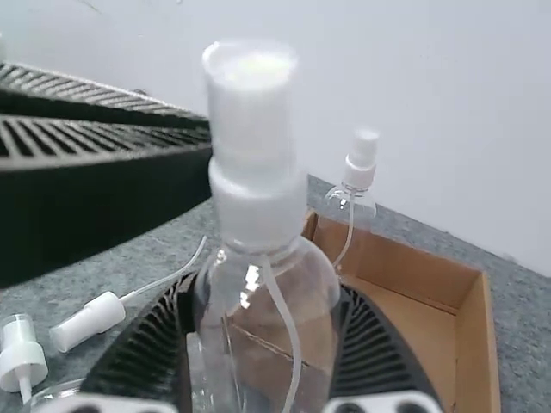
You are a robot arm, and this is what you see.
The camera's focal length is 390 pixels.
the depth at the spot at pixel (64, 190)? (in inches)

Approx. 2.4 inches.

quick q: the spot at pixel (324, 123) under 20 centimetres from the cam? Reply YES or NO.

NO.

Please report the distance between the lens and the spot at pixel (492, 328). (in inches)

Approx. 10.1 inches.

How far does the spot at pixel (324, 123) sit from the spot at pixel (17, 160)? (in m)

Approx. 0.482 metres.

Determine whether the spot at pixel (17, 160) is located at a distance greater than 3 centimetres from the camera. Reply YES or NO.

YES.

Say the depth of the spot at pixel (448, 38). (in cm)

Approx. 40.4 centimetres.

